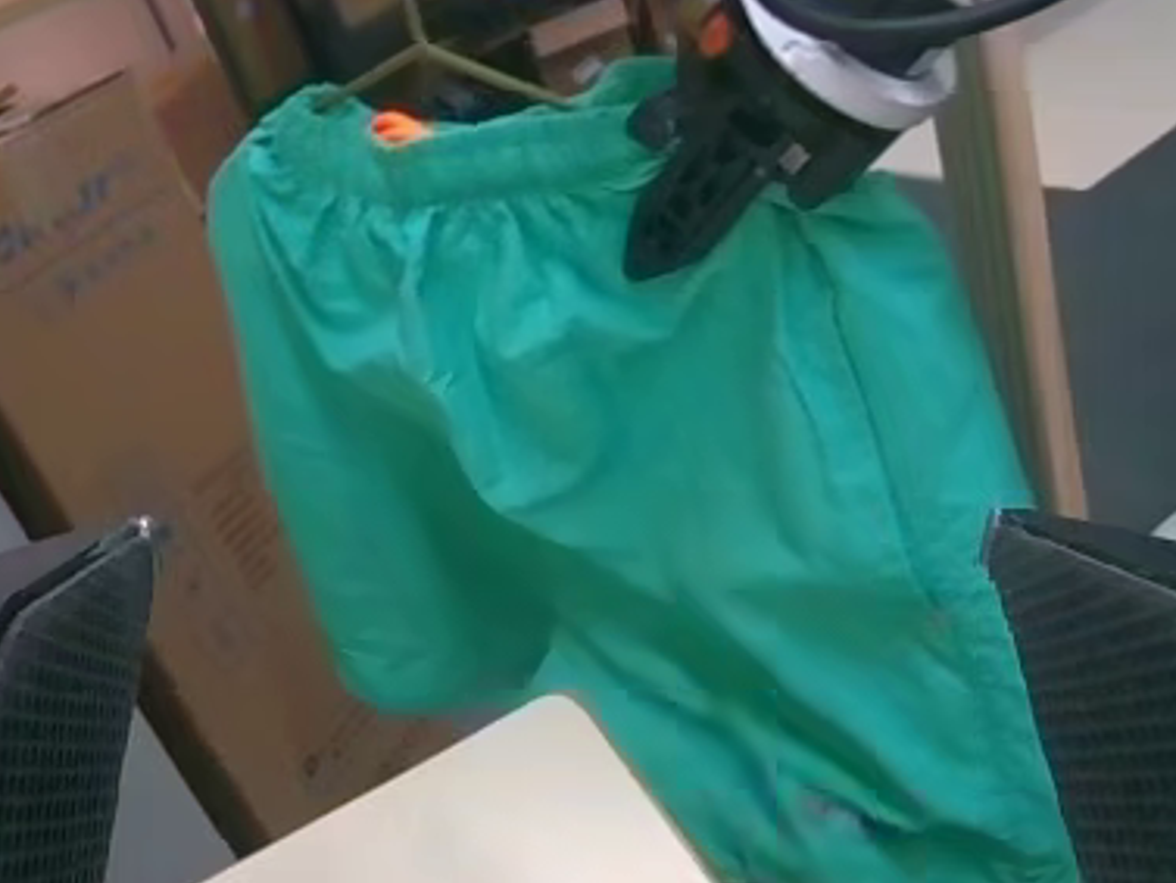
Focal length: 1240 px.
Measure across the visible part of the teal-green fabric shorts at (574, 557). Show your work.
Actual span ≈ 30.2 cm
Edge pixels: (318, 603), (1021, 479)
Apparent span = √((1021 - 318)² + (603 - 479)²) = 714 px
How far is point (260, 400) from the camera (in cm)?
51.7
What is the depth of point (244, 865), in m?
0.473
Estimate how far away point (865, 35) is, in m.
0.307
